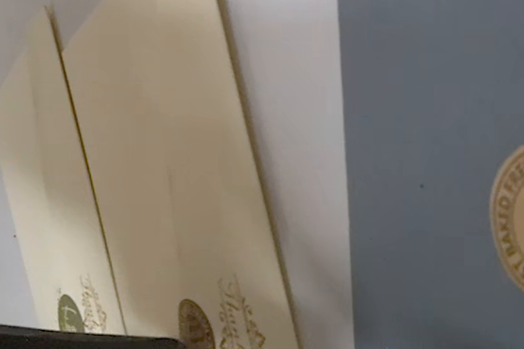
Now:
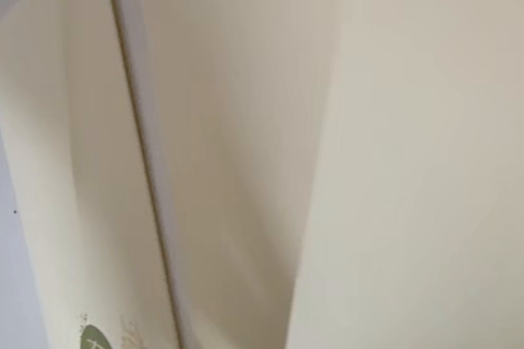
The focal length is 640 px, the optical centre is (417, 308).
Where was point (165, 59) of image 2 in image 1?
[89, 89]
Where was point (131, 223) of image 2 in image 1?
[81, 212]
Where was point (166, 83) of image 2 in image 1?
[91, 105]
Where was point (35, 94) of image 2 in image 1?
[21, 143]
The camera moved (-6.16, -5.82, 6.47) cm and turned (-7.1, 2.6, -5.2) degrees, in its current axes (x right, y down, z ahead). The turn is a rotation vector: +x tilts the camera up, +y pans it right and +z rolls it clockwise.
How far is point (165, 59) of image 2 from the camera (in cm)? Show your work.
In image 1: (89, 89)
Lens distortion: small, but non-square pixels can throw off triangulation
Estimated depth ≈ 14.8 cm
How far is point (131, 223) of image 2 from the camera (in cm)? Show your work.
In image 1: (81, 212)
Lens distortion: small, but non-square pixels can throw off triangulation
Estimated depth ≈ 17.9 cm
